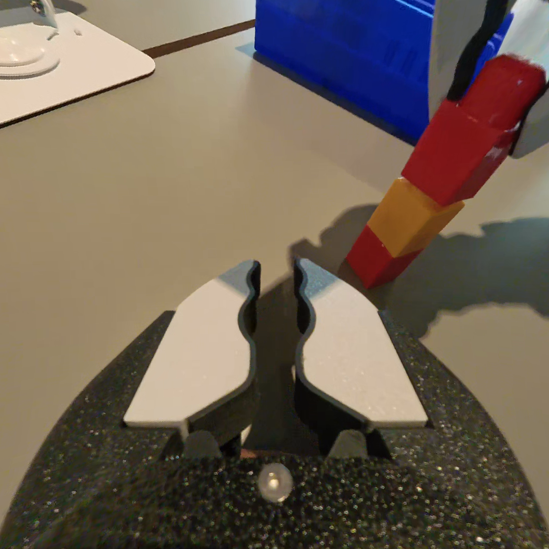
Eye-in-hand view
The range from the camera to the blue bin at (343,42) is 13.5 inches.
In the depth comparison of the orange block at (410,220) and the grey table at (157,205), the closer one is the orange block.
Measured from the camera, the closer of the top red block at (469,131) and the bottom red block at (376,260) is the top red block.
